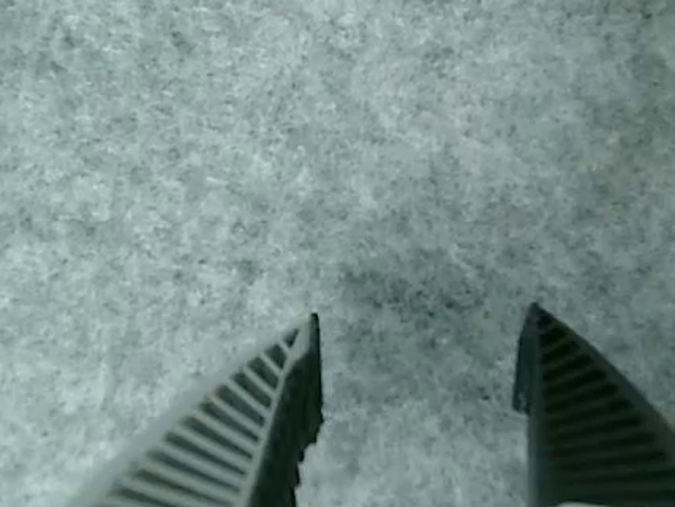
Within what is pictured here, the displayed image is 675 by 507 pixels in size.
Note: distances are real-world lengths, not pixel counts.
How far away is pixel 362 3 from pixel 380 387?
0.217 feet

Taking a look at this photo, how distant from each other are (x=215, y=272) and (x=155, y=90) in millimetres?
32

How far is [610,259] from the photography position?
0.409 ft

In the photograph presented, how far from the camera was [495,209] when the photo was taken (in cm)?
12.4

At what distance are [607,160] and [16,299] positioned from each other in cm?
10.3

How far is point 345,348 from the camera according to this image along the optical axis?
0.12 m

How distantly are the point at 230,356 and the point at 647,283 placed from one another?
2.90 inches

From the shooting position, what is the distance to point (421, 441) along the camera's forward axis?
0.415 feet

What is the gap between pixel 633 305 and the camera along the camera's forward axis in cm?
12.5

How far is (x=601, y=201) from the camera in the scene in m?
0.12

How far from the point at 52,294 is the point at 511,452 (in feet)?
0.27

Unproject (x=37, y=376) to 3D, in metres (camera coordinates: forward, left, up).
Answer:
(0.125, 0.050, -0.020)

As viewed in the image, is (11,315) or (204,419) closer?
(204,419)

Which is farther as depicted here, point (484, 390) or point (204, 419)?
point (484, 390)

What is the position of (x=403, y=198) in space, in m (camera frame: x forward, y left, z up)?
(0.124, -0.011, 0.010)

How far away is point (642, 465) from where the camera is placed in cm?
8.1

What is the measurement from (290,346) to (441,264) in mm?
31

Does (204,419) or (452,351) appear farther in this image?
(452,351)

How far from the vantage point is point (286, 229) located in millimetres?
124

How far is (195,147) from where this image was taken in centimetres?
12.3

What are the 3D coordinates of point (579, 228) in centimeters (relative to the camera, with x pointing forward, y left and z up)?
(12.4, -4.2, 0.4)
